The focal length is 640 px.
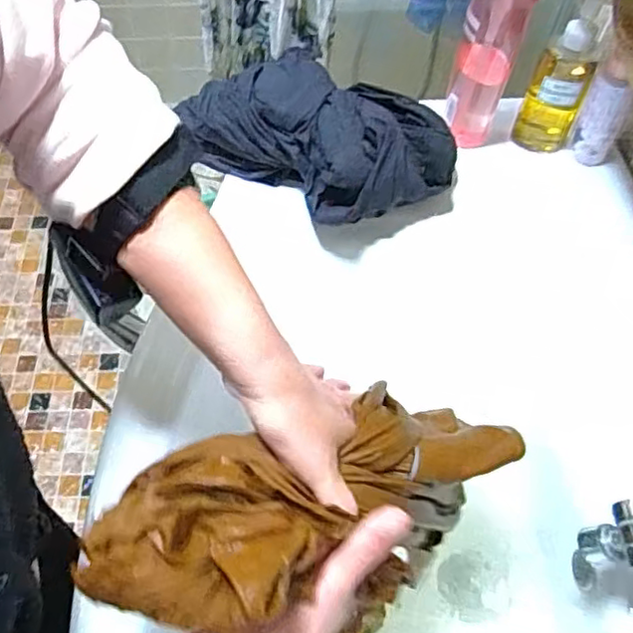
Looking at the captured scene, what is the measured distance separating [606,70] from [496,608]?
50.5 cm

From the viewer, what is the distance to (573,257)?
2.285ft

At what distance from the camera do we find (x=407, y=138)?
0.604 metres

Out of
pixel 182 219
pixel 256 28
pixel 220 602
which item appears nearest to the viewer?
pixel 220 602

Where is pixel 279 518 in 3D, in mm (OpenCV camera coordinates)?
(-19, 101, 324)

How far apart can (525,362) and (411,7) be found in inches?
19.59

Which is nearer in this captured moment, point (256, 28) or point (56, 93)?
point (56, 93)

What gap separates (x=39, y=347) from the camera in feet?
5.293

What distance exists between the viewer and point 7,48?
0.291 meters

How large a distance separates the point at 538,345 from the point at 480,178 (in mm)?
198

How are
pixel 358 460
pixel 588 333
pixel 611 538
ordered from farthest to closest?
pixel 588 333, pixel 611 538, pixel 358 460

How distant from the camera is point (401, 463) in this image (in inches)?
15.92

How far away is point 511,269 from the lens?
0.711 meters

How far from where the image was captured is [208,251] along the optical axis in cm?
34.7

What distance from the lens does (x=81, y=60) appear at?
32.6 centimetres

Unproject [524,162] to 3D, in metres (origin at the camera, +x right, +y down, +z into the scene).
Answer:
(0.228, -0.171, 0.733)

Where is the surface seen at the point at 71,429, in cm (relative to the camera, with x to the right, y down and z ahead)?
(-58.1, 26.7, 147.1)

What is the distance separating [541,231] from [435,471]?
0.390 m

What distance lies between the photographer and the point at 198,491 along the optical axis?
33.7 cm

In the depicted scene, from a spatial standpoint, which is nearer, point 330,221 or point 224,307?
point 224,307

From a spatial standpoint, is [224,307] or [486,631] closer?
[224,307]

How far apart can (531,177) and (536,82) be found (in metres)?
0.105

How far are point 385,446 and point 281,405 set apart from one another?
84 millimetres
